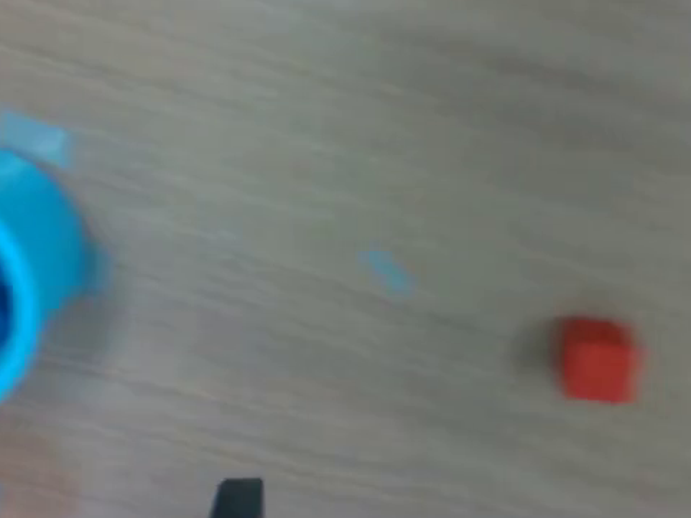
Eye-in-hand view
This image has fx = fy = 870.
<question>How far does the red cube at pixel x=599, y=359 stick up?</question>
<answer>Its top is 1.0 inches up.</answer>
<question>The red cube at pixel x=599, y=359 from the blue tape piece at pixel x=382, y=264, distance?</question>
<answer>About 3.7 inches, straight-line.</answer>
